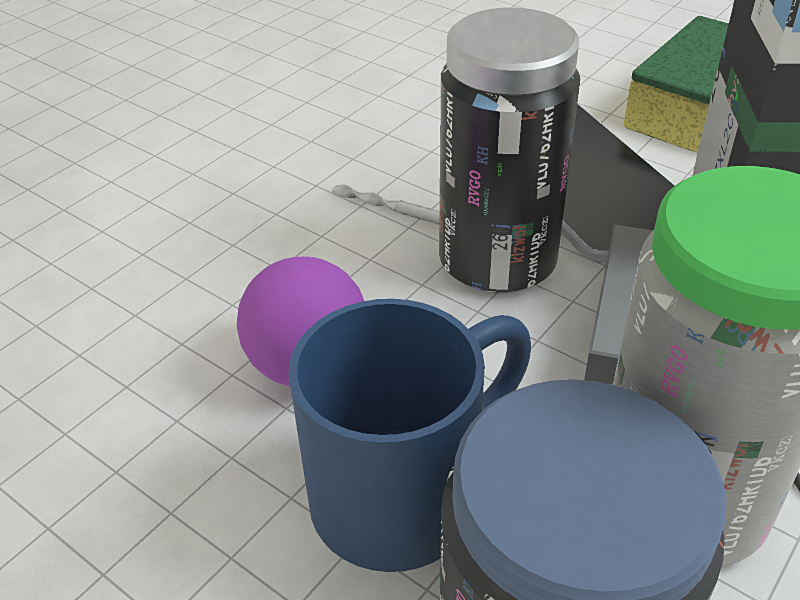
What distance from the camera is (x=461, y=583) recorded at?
0.259 metres

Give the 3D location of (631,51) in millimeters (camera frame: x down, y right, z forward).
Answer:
(-179, 167, 643)

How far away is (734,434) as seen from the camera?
28.1 cm

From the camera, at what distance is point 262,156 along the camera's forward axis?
21.79 inches

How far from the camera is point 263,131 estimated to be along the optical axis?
0.575 metres

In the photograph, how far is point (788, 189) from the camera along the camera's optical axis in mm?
279

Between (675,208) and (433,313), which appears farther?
(433,313)

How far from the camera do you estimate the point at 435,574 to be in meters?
0.340

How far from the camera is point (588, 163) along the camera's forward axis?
1.724 ft

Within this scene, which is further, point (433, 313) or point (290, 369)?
point (433, 313)

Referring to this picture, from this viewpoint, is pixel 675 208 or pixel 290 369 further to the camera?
pixel 290 369

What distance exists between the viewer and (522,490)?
0.832 ft

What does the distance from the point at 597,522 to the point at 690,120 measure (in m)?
0.355

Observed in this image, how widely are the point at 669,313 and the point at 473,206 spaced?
6.44 inches

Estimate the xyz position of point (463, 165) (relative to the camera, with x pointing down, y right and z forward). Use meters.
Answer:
(-0.061, 0.029, 0.407)

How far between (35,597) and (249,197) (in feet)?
0.846
